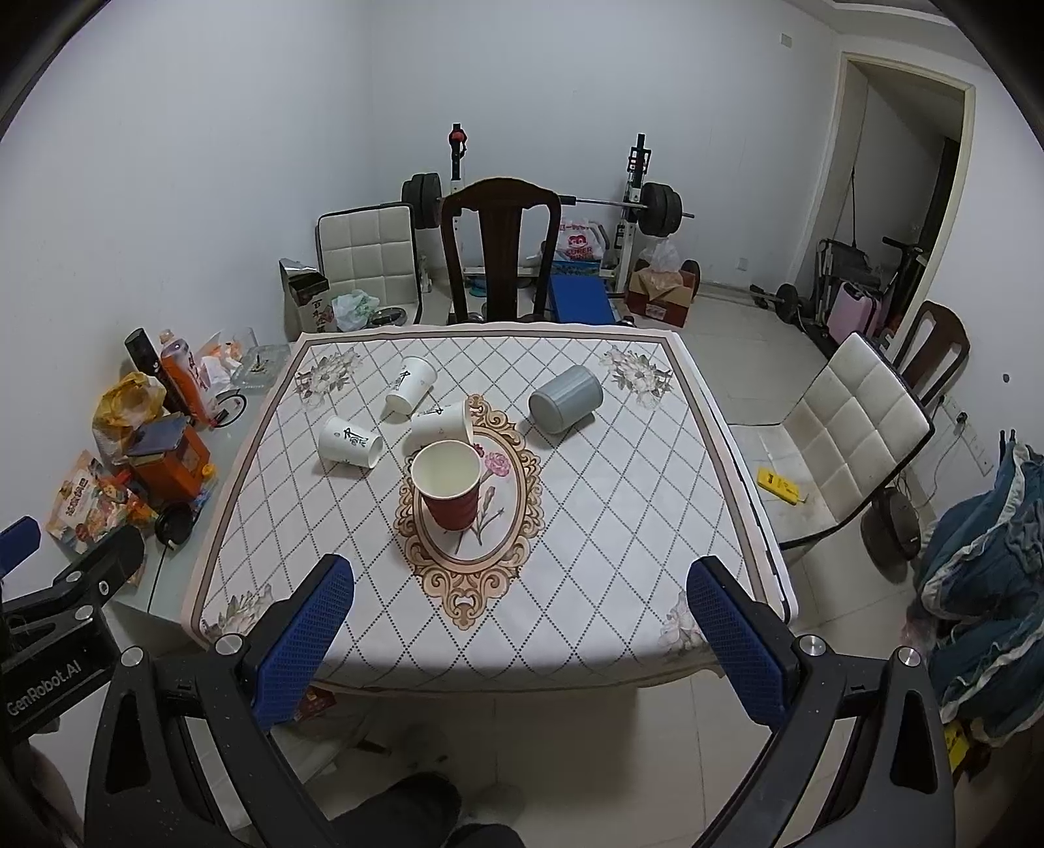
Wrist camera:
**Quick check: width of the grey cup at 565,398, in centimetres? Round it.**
8 centimetres

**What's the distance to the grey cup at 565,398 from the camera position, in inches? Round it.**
24 inches

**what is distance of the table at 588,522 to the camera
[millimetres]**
559 millimetres

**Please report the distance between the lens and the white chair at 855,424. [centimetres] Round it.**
82 centimetres

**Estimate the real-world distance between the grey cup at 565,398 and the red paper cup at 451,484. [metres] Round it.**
0.24 metres

